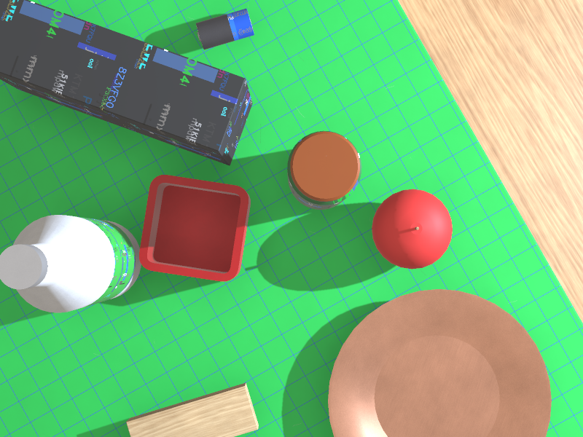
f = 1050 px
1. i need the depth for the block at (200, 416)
96.8 cm
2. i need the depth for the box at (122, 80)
84.7 cm
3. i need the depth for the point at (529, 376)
97.6 cm
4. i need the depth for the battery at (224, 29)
97.5 cm
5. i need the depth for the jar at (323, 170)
85.5 cm
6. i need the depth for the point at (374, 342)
98.0 cm
